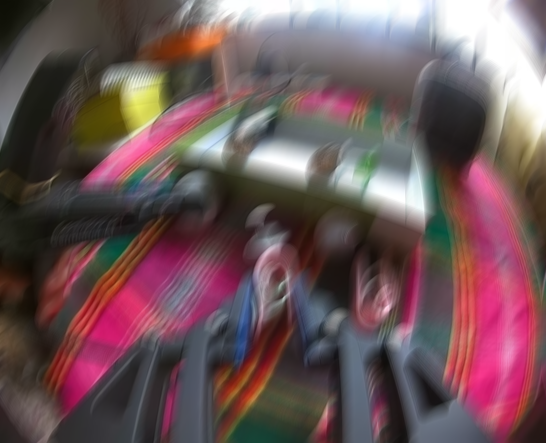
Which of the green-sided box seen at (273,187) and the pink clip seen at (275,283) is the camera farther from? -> the green-sided box
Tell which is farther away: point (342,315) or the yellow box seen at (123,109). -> The yellow box seen at (123,109) is the more distant one.
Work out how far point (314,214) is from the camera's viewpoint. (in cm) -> I'd estimate 15.5 centimetres.
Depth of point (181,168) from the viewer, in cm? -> About 19.8 centimetres.
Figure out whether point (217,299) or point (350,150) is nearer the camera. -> Should be point (217,299).
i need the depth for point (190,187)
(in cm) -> 15.9 centimetres or so.
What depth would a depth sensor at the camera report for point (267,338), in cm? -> 11.0 centimetres from the camera.
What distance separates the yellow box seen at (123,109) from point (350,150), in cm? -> I'd say 45.9 centimetres.
